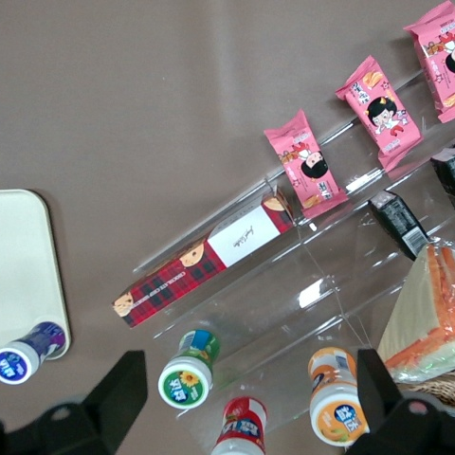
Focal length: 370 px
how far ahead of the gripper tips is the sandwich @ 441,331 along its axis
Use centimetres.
It's 13 cm.
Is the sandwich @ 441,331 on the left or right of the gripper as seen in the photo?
I'd say right.
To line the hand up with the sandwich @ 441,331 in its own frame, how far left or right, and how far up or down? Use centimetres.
Go 14 cm right and 4 cm down.
